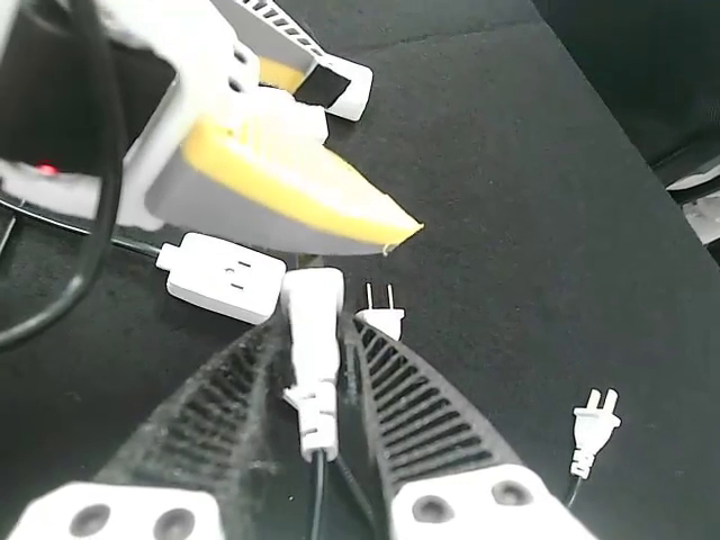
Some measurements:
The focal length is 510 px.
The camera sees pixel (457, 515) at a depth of 72 millimetres.
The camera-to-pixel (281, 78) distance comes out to 157 millimetres.
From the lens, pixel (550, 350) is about 323 millimetres away.
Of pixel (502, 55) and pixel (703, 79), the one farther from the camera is pixel (703, 79).
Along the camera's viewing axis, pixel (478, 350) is 302 millimetres out.
